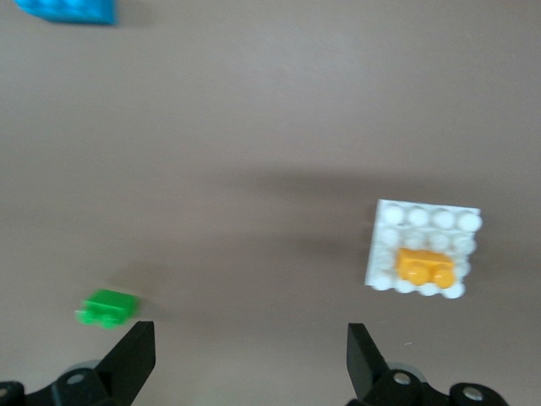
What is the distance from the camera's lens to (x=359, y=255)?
46.8cm

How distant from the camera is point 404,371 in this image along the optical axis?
0.107m

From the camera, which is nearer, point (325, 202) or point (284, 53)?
point (284, 53)

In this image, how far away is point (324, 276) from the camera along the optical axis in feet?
1.582

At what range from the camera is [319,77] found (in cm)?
40.5

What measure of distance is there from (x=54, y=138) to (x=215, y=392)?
48.5 cm

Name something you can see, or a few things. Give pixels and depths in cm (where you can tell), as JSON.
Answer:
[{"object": "yellow block", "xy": [424, 266], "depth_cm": 41.2}, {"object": "blue brick", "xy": [73, 10]}]

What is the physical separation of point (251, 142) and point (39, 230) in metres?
0.371

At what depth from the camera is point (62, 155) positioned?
47.4cm

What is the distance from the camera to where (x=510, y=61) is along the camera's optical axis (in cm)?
37.7

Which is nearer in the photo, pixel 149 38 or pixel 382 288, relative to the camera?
pixel 149 38

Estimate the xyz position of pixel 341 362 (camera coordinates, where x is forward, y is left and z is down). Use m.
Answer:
(0.522, -0.110, 0.249)

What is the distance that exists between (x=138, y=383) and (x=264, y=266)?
36.1 centimetres

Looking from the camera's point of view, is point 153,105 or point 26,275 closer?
point 153,105

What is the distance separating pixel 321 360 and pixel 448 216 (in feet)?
0.977

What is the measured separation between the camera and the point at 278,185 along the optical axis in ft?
1.478

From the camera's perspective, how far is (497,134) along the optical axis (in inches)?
15.81

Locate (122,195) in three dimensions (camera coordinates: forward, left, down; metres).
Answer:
(0.481, 0.221, -0.016)
